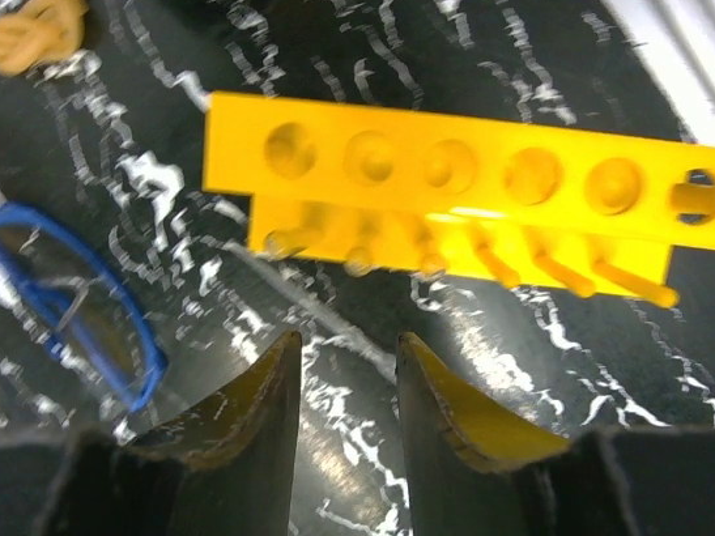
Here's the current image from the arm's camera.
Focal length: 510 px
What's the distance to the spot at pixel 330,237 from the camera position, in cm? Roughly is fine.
about 29 centimetres
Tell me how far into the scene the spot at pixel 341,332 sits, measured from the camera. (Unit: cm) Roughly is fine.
about 31 centimetres
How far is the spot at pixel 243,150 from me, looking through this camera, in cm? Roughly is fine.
about 21 centimetres
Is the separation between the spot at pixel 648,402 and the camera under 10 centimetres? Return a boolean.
false
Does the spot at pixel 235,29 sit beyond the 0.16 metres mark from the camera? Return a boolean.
true
